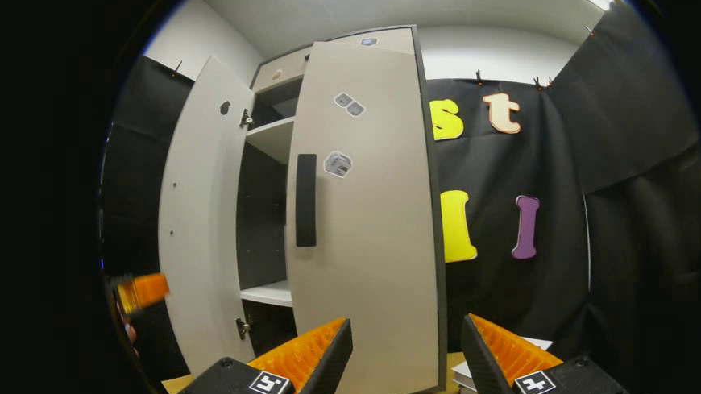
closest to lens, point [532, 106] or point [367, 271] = point [367, 271]
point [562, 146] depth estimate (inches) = 34
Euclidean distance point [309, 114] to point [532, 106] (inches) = 45
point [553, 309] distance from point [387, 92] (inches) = 45
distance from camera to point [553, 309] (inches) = 29
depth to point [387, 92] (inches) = 17
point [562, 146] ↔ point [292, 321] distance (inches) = 57
